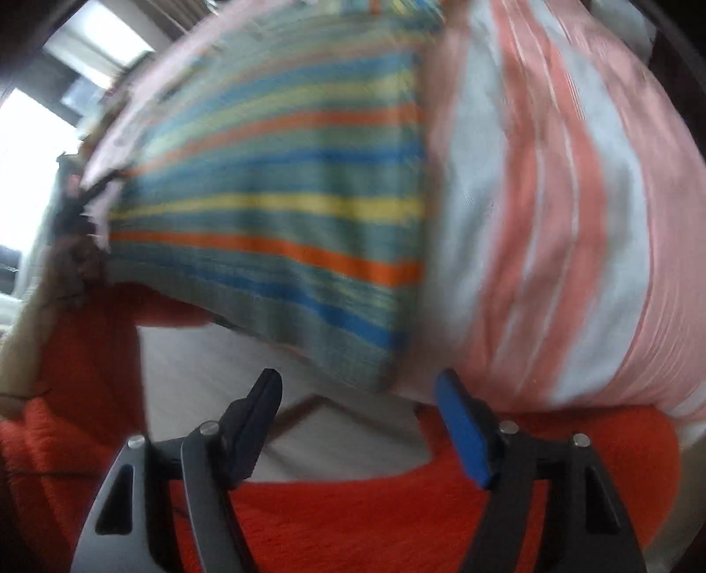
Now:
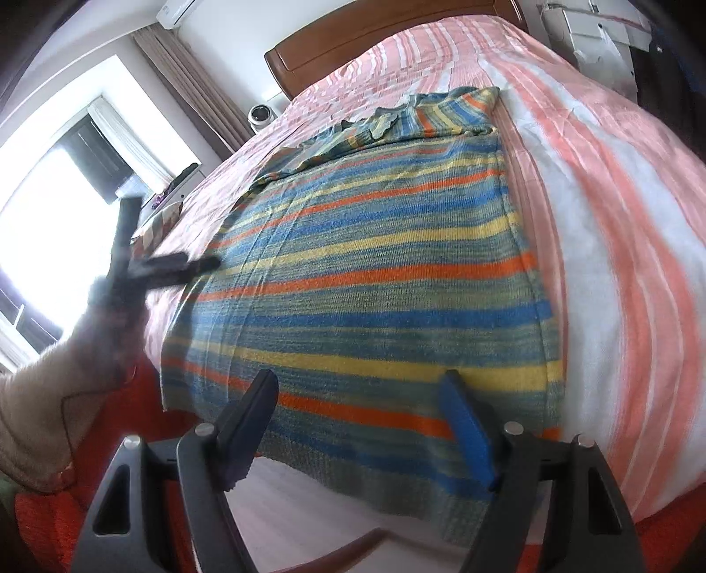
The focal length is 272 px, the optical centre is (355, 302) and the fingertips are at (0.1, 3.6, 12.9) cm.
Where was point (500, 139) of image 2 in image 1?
[440, 21]
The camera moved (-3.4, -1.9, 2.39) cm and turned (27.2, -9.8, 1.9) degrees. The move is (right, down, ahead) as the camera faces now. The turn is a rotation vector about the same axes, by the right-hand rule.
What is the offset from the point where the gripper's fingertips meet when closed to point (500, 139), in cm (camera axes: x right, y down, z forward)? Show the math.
In image 1: (440, 21)
Lens distortion: too large to triangulate
Depth: about 18.7 cm
Right of the camera: about 13.2 cm
Down from the camera: about -14.8 cm
Offset = (right, down, depth) - fingertips = (13.2, -14.8, 18.7) - (0.1, 3.6, 12.9) = (13.1, -18.4, 5.8) cm
Is that point where the fingertips would close? no
